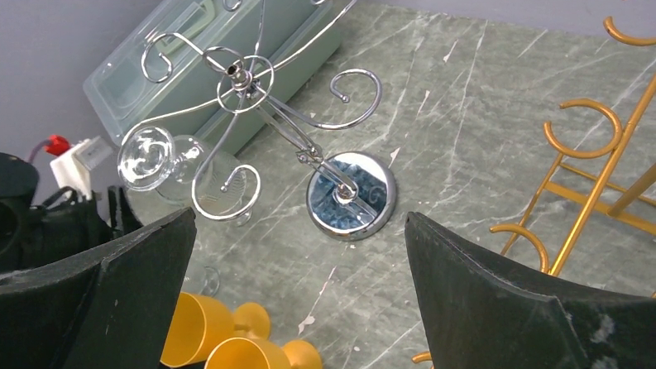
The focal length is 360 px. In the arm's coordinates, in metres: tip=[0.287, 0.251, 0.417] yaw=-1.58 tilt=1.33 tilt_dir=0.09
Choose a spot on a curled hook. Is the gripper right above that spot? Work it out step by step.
Curled hook: at (618, 34)
Going straight down, the gripper lands at: (425, 303)
Error right in the image ≈ 0.162 m
Error up in the image ≈ 0.109 m
Image right, in the arm's axes = (cos(yaw), sin(yaw)) = (cos(-1.58), sin(-1.58)) = (-0.009, -1.000)
Image up, in the arm's axes = (-sin(yaw), cos(yaw)) = (1.000, -0.009)
Move = error right * image right + error up * image up = 0.162 * (-0.009, -1.000) + 0.109 * (1.000, -0.009) = (0.108, -0.163) m
New position = tip + move = (0.287, 0.251) + (0.108, -0.163) = (0.395, 0.088) m
Length of the move = sqrt(0.108^2 + (-0.163)^2) = 0.196 m
Lined up (within 0.02 m)? 0.196 >= 0.02, so no
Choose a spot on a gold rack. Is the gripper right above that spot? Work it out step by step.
Gold rack: at (613, 149)
Going straight down, the gripper lands at: (425, 303)
Error right in the image ≈ 0.142 m
Error up in the image ≈ 0.043 m
Image right, in the arm's axes = (cos(yaw), sin(yaw)) = (cos(-1.58), sin(-1.58)) = (-0.009, -1.000)
Image up, in the arm's axes = (-sin(yaw), cos(yaw)) = (1.000, -0.009)
Move = error right * image right + error up * image up = 0.142 * (-0.009, -1.000) + 0.043 * (1.000, -0.009) = (0.042, -0.142) m
New position = tip + move = (0.287, 0.251) + (0.042, -0.142) = (0.329, 0.109) m
Length of the move = sqrt(0.042^2 + (-0.142)^2) = 0.148 m
Lined up (within 0.02 m)? 0.148 >= 0.02, so no
